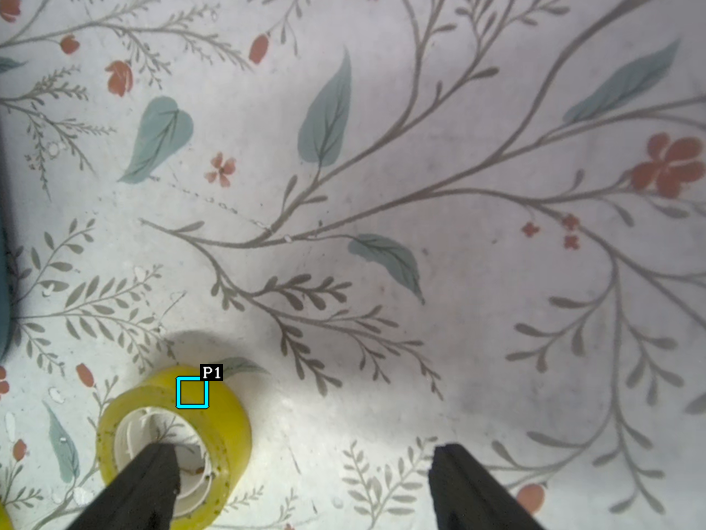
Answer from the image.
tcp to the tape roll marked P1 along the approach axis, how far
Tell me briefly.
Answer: 0.028 m or so.
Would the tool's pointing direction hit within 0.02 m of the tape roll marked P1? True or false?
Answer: false
